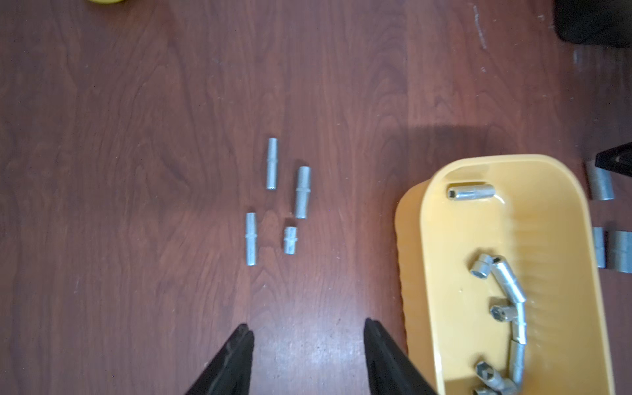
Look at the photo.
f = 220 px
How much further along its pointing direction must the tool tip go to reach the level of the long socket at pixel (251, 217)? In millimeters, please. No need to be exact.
About 119 mm, forward only.

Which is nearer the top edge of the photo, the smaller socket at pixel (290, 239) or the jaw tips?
The smaller socket at pixel (290, 239) is nearer the top of the photo than the jaw tips.

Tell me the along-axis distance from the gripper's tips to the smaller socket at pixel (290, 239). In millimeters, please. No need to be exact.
Roughly 111 mm.

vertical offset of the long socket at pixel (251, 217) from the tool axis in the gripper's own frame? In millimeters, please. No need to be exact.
The up/down move of the end effector in its own frame that lines it up with the long socket at pixel (251, 217) is 21 mm down.

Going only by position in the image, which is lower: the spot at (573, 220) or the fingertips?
In the image, the fingertips appear lower than the spot at (573, 220).

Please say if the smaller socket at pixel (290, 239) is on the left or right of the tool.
left

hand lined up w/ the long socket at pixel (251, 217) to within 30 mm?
No.

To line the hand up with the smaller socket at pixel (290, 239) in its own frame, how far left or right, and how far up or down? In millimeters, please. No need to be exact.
Move the gripper 21 mm to the left and 40 mm down.

